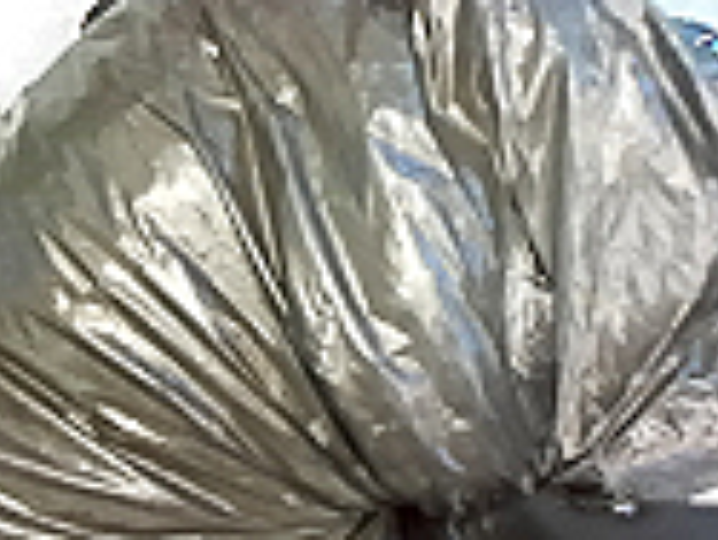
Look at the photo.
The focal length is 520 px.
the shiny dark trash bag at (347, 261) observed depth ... 12.0 centimeters
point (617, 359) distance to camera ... 12.1 centimeters
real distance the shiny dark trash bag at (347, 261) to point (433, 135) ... 3.6 centimeters
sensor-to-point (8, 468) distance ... 12.2 centimeters
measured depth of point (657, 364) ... 12.5 centimeters
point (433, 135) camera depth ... 12.2 centimeters
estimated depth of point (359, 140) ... 12.2 centimeters
